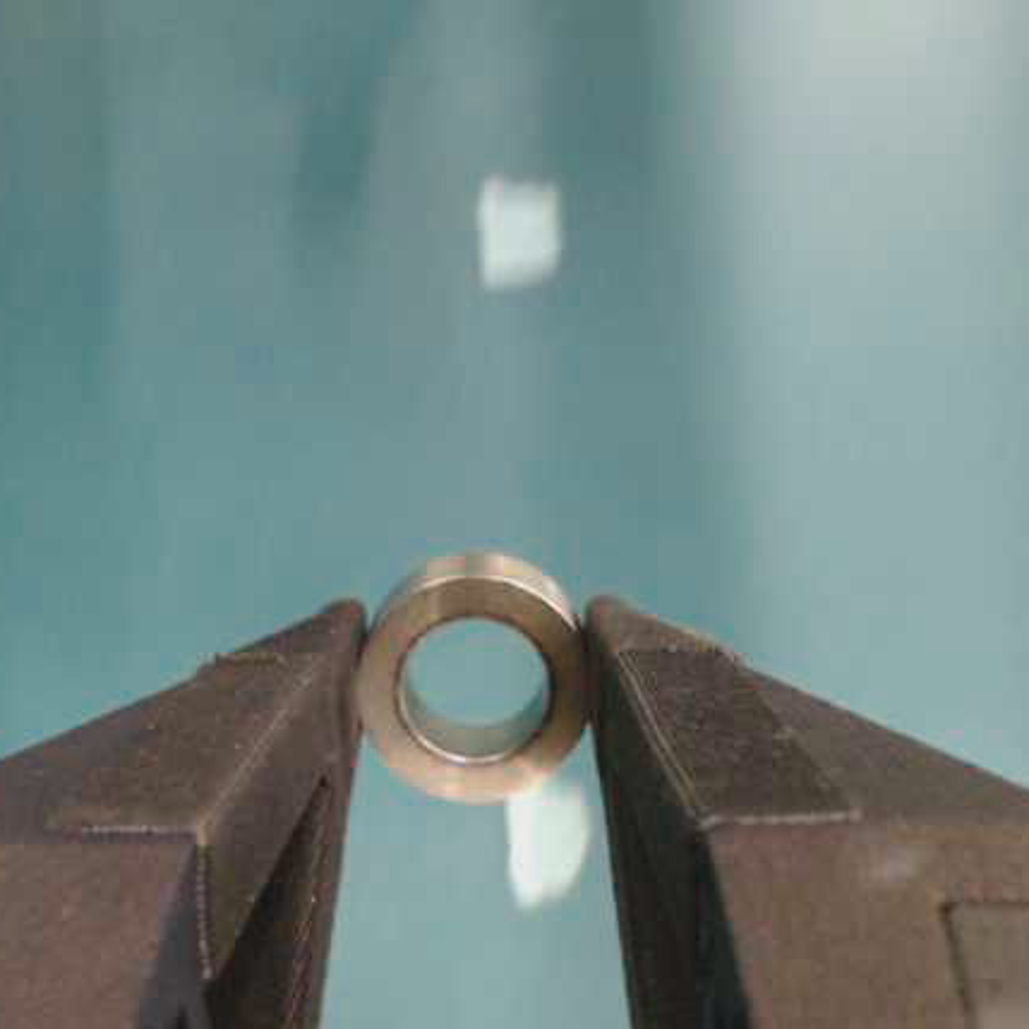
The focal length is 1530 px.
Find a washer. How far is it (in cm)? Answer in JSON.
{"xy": [473, 768], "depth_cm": 16.1}
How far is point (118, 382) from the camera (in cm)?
22.5
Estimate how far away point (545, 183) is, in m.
0.228
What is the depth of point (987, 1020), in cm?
6.8
